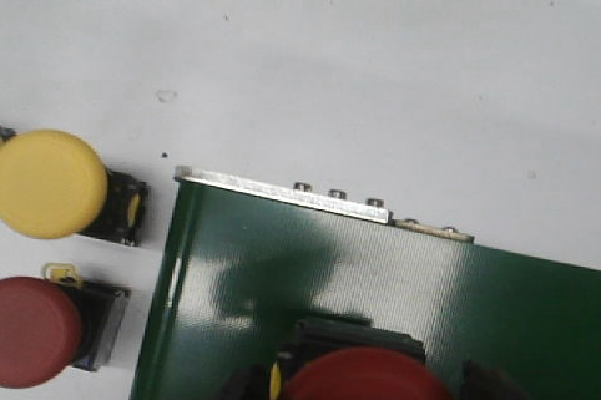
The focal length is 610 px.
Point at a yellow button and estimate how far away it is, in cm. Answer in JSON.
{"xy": [46, 177], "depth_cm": 20.9}
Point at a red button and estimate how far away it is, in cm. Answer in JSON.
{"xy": [21, 323], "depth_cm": 21.1}
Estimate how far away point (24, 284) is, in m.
0.21
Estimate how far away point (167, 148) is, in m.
0.29
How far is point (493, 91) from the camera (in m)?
0.31
